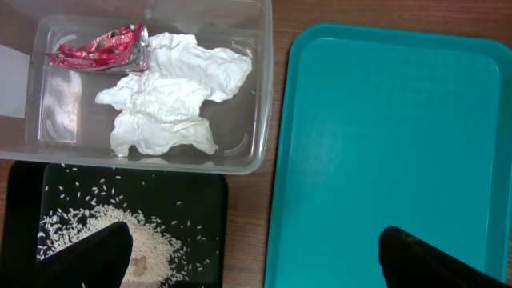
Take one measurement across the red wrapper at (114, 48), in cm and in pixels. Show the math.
True span ≈ 11.3 cm
Edge pixels: (57, 51), (145, 47)
Apparent span = √((145 - 57)² + (51 - 47)²) = 88 px
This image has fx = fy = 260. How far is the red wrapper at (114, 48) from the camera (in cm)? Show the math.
Distance = focal length · true span / apparent span = 260 · 11.3 / 88 = 33.4 cm
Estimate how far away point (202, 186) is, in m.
0.348
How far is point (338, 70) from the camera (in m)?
0.353
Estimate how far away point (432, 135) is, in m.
0.349
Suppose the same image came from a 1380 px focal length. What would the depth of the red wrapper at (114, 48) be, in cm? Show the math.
Distance = focal length · true span / apparent span = 1380 · 11.3 / 88 = 177.2 cm
